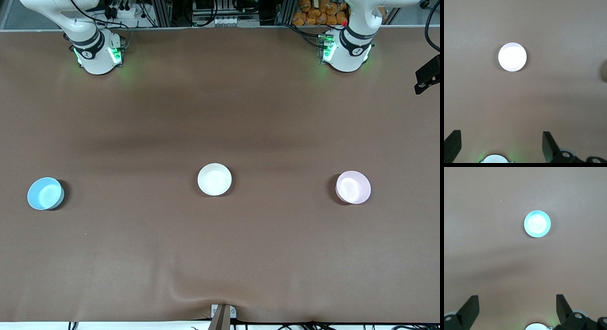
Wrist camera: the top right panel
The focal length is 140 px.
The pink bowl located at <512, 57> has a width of 12.7 cm.
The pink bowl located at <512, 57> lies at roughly 62.3 cm from the camera.
